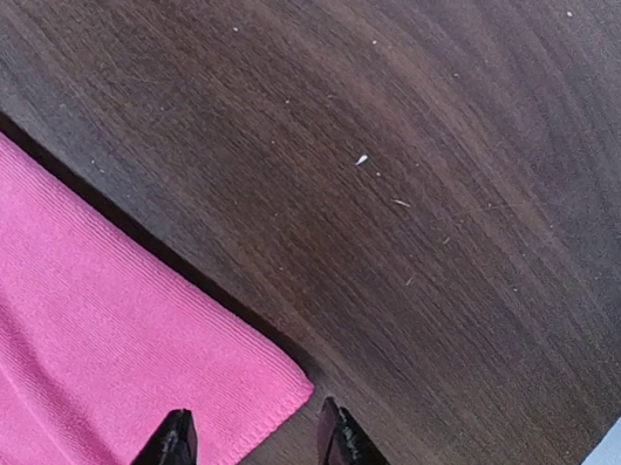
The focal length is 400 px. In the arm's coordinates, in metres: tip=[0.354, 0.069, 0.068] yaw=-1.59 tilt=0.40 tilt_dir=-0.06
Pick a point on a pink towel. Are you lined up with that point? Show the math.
Pink towel: at (52, 335)
Going straight down, the gripper lands at: (255, 351)
Error right in the image: about -0.088 m
Error up in the image: about 0.003 m
Image right, in the arm's axes = (cos(yaw), sin(yaw)) = (cos(-1.59), sin(-1.59)) = (-0.019, -1.000)
Image up, in the arm's axes = (-sin(yaw), cos(yaw)) = (1.000, -0.019)
Move = error right * image right + error up * image up = -0.088 * (-0.019, -1.000) + 0.003 * (1.000, -0.019) = (0.005, 0.088) m
New position = tip + move = (0.354, 0.069) + (0.005, 0.088) = (0.359, 0.157) m
Length of the move = sqrt(0.005^2 + 0.088^2) = 0.088 m
Lined up (within 0.02 m)? 0.088 >= 0.02, so no
